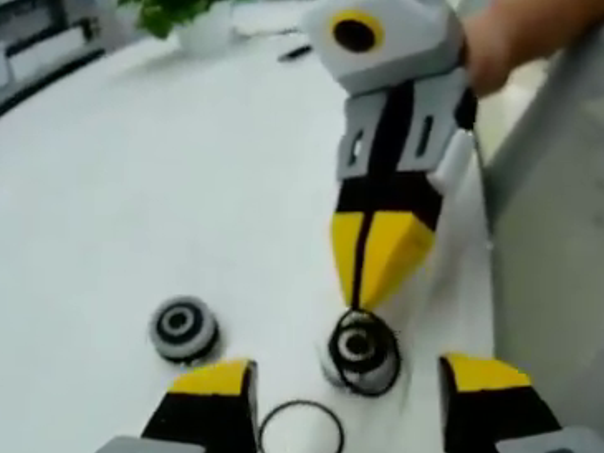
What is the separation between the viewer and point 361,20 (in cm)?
14.9

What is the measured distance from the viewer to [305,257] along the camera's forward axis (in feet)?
0.817

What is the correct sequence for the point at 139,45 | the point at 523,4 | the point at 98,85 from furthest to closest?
the point at 139,45 → the point at 98,85 → the point at 523,4

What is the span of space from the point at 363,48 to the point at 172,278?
198 mm

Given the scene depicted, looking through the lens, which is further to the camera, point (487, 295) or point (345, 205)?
point (487, 295)

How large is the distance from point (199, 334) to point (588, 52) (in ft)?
1.124

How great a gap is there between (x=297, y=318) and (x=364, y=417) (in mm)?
74

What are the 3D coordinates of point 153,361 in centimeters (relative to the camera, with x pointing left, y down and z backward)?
(9.3, 8.4, -19.3)

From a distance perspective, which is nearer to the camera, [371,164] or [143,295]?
[371,164]

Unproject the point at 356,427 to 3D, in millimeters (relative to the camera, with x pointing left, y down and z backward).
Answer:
(-25, 103, -156)

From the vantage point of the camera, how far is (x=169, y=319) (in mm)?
193

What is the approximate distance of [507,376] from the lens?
0.082 meters

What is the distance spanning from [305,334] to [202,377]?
0.112m

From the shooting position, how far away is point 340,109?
0.432 meters

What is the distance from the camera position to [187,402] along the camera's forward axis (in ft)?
0.263

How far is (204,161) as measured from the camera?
1.197 feet

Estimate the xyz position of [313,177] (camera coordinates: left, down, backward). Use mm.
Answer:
(-10, -45, -320)

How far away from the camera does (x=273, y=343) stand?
199mm

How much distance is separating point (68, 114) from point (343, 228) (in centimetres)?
68.0

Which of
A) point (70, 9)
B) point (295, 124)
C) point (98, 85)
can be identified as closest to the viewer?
point (295, 124)

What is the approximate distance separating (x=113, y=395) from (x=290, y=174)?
24.2 cm

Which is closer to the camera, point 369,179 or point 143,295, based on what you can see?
point 369,179

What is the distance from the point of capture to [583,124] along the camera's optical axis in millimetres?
191
